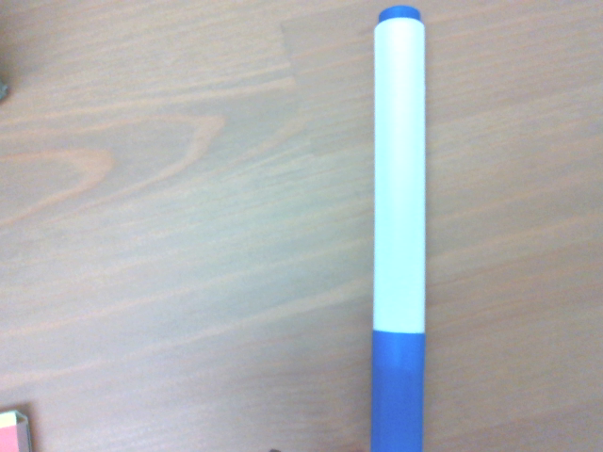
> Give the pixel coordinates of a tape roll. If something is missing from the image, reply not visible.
not visible
> I'd like the distance from the camera to the marker @ (x=399, y=178). Measure in centimetres. Round it. If something is missing from the image, reply not visible.
16
> How far away from the viewer does the spot at (x=57, y=368) sit, in centimetres? Round it.
17
